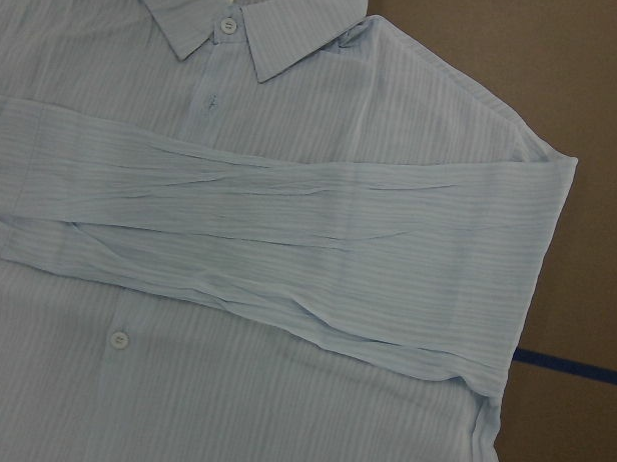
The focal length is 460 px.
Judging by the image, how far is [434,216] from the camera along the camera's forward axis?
1.168 feet

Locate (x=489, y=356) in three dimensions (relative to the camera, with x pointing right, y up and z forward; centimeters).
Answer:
(12.9, -9.0, 33.0)

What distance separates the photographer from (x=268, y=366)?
33.7 centimetres

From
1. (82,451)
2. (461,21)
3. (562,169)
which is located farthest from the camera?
(461,21)

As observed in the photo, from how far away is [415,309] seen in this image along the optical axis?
343 millimetres

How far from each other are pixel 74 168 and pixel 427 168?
0.271 metres

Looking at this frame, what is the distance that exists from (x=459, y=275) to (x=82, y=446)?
0.297 metres

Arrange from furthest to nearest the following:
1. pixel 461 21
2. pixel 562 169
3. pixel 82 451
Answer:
pixel 461 21
pixel 562 169
pixel 82 451

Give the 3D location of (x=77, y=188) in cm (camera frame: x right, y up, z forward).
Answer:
(-17.4, 3.2, 35.2)

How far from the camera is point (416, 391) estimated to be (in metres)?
0.334

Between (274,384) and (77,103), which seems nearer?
(274,384)

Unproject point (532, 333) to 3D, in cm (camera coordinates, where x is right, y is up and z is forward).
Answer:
(16.9, -7.7, 34.7)

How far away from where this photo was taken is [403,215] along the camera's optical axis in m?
0.356

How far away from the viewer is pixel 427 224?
0.355 metres

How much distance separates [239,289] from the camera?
1.125 feet

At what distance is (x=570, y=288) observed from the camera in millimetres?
353

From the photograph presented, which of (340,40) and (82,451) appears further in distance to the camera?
(340,40)

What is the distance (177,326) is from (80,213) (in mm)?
113

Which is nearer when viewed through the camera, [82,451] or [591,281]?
[82,451]

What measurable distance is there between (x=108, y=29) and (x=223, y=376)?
0.940ft

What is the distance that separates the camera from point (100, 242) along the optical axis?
1.137 ft

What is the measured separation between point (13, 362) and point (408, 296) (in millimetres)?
290

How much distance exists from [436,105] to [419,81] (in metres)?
0.024
